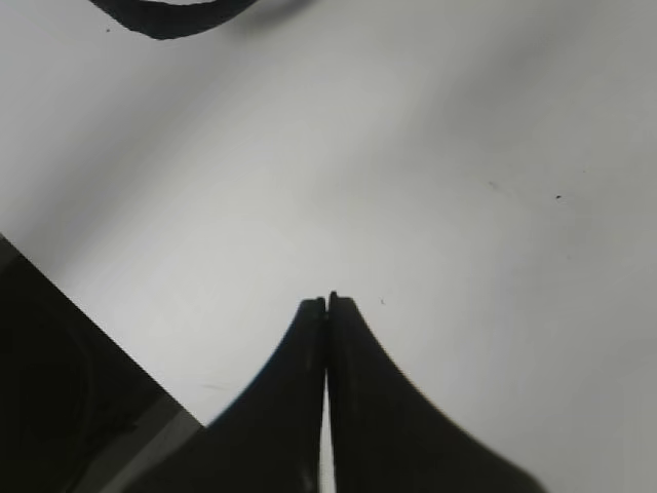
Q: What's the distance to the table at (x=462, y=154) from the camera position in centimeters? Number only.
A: 30.5
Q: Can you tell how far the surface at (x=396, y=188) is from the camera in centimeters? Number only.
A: 30.9
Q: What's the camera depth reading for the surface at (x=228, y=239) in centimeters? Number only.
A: 31.7
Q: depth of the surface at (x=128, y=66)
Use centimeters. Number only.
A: 30.6
